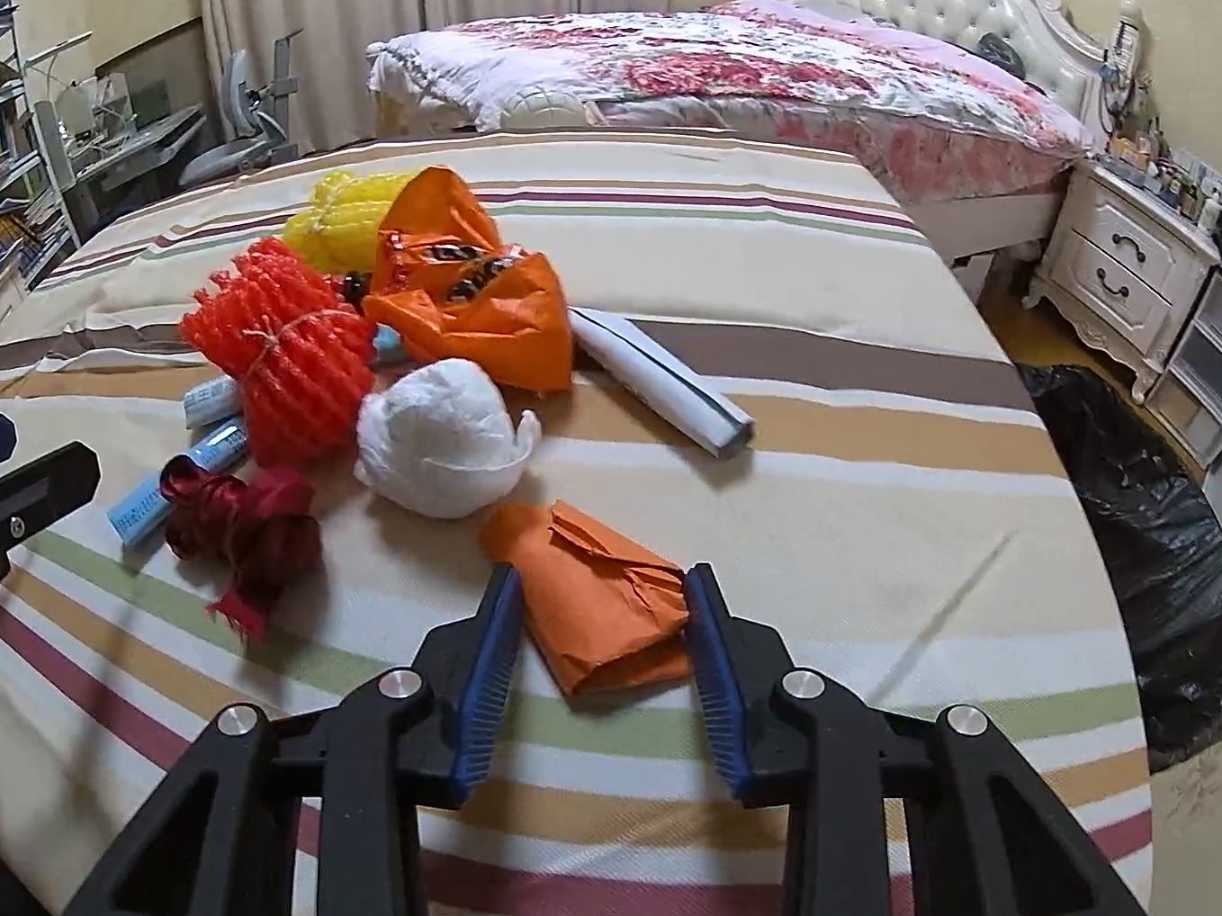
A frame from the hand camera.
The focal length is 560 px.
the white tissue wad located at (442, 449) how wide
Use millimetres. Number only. 40
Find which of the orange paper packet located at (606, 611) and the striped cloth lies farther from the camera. striped cloth
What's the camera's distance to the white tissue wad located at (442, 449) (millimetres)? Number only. 121
